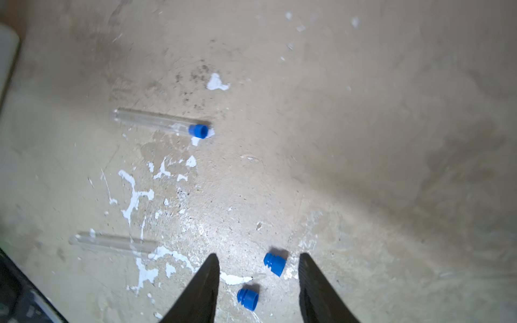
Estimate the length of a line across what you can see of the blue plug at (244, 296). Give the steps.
Actual size: about 2.2 cm
Edges: (237, 293), (257, 303)
Size in pixels = sqrt((257 - 237)^2 + (303 - 293)^2) = 22 px
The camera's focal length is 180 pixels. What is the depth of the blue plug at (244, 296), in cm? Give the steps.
Distance from the camera = focal length * actual size / size in pixels = 180 * 2.2 / 22 = 18.0 cm
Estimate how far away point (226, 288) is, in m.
0.203
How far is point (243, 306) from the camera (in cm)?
19.7
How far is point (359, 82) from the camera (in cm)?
18.1
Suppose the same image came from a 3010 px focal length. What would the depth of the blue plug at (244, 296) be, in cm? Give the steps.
Distance from the camera = focal length * actual size / size in pixels = 3010 * 2.2 / 22 = 301.0 cm
